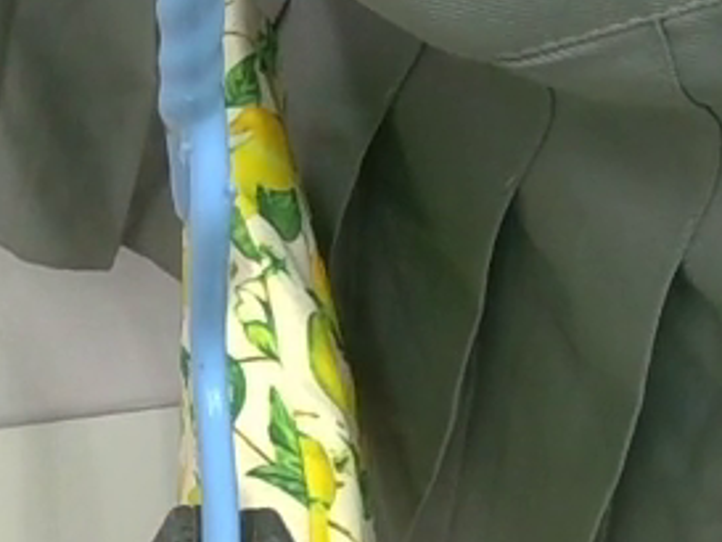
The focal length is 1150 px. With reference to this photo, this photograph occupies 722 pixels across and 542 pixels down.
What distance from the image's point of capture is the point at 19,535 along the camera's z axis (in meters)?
0.616

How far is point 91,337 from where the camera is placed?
63.4cm

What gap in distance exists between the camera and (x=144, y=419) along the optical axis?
0.675m

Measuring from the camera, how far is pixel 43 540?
61.4 centimetres

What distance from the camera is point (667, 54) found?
0.221 metres

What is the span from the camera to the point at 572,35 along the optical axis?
0.715 ft

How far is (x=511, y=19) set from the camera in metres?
0.216

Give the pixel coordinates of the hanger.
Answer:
(189, 146)

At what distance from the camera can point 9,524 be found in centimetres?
62.2
